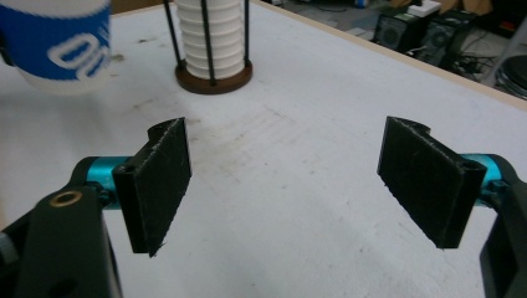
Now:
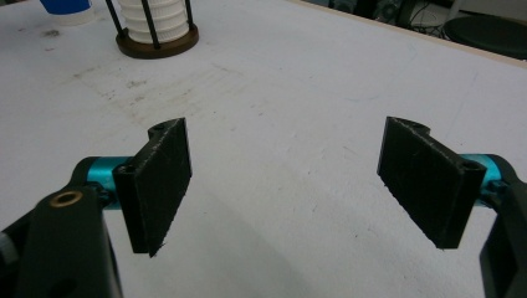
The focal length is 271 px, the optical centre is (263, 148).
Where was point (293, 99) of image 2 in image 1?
[347, 158]
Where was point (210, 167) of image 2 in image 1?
[260, 229]
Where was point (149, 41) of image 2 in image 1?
[206, 77]
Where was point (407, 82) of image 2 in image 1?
[469, 149]
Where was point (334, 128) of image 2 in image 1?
[389, 198]
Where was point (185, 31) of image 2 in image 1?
[241, 68]
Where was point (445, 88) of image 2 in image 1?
[515, 162]
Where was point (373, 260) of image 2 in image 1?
out of view
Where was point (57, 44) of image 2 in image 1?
[121, 69]
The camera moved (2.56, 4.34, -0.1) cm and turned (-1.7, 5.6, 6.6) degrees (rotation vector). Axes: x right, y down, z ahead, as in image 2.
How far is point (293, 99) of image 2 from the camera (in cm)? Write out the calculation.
In image 1: (347, 158)
Lens distortion: small
Without the rotation = (347, 158) rotated by (1.7, -5.6, -6.6) degrees = (319, 142)
Shift in y = 142 − 99 = 43 px
Pixels from centre = 142 − 148 = -6 px
Depth = (focal length × move down − pixels from centre × move ahead) ÷ shift = (271 × 4.34 − (-6) × (-0.1)) ÷ 43 = (1176.14 − 0.6) ÷ 43 = 1175.54 ÷ 43 = 27.3 cm
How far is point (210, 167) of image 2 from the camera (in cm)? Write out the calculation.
In image 1: (260, 229)
Lens distortion: small
Without the rotation = (260, 229) rotated by (1.7, -5.6, -6.6) degrees = (242, 222)
Shift in y = 222 − 167 = 55 px
Pixels from centre = 222 − 148 = 74 px
Depth = (focal length × move down − pixels from centre × move ahead) ÷ shift = (271 × 4.34 − 74 × (-0.1)) ÷ 55 = (1176.14 − (-7.4)) ÷ 55 = 1183.54 ÷ 55 = 21.5 cm
